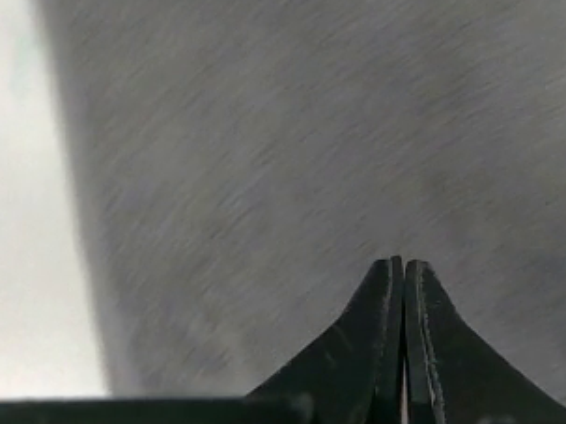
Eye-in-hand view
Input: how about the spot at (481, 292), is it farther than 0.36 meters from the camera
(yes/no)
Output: No
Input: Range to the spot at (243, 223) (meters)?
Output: 0.231 meters
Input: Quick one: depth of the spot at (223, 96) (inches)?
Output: 8.7 inches
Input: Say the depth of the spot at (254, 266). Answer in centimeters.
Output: 23.4 centimeters
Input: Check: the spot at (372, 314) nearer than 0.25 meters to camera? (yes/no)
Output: Yes
